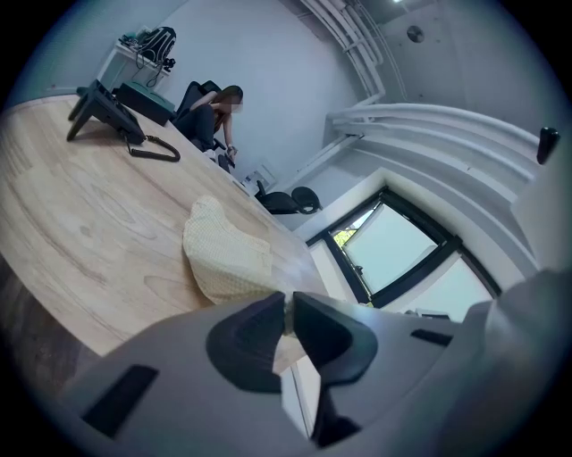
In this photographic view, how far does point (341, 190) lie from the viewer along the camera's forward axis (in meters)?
1.29

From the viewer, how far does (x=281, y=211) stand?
3.951 ft

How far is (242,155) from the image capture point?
1.68 m

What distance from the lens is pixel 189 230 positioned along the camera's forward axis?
8.91 inches

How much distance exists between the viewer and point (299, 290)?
49.3 centimetres

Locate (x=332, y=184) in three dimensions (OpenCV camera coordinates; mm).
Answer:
(537, -484, 1450)

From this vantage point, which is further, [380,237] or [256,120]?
[256,120]

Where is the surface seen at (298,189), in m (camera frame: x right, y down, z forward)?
(0.074, -0.224, 0.795)

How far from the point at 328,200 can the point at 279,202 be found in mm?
685

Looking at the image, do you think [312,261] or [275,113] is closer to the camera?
[312,261]

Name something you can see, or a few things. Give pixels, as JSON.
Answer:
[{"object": "cloth", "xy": [227, 260]}]

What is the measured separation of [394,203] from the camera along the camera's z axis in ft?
3.67

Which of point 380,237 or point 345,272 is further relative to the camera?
point 380,237

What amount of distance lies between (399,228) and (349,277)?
0.72 m

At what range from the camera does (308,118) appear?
5.135 feet

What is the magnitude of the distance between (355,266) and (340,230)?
1.406ft

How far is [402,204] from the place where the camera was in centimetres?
105.7

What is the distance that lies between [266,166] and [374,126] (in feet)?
4.69
